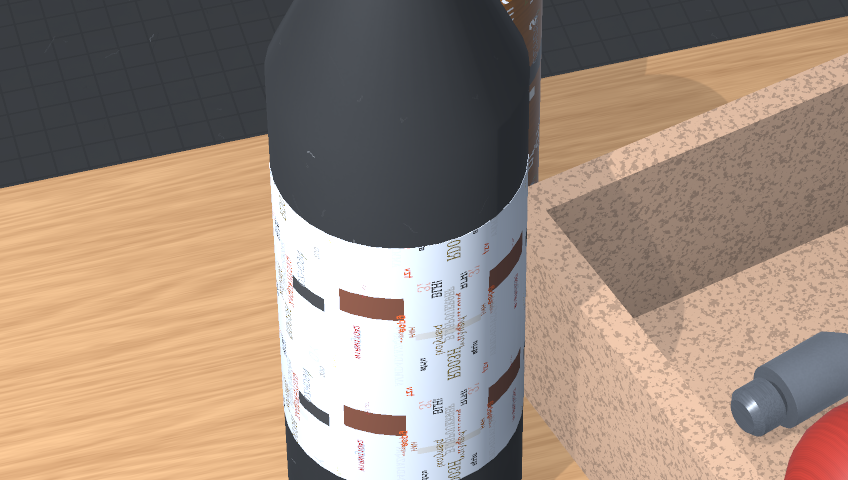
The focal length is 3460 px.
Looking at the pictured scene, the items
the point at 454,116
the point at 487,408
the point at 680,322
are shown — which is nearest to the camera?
the point at 454,116

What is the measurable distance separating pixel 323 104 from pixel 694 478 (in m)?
0.174

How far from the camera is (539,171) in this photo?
1.217m

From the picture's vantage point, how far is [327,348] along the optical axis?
1.031 meters

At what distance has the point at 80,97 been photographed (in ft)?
8.414

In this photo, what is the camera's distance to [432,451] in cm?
105.7

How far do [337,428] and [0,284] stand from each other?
179 mm

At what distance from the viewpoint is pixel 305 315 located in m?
1.028

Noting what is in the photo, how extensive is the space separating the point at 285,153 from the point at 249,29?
163.6cm

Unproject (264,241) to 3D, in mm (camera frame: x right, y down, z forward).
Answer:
(-55, 1, 1196)

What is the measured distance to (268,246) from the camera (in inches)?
47.01

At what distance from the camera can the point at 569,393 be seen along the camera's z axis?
110.9cm

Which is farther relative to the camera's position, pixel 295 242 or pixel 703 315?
pixel 703 315

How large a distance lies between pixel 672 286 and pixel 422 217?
0.205 metres

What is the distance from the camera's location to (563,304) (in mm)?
1085

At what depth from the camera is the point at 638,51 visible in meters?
2.593

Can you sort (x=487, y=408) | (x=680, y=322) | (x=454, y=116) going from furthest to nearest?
(x=680, y=322), (x=487, y=408), (x=454, y=116)

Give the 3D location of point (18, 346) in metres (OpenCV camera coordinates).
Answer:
(-0.137, 0.036, 1.164)

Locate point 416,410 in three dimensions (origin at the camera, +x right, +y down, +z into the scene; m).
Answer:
(-0.002, 0.051, 1.041)

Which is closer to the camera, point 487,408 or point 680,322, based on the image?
point 487,408

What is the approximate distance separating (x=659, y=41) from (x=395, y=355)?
159.9cm

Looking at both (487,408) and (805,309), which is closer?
(487,408)

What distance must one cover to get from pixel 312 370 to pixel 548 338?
0.097m
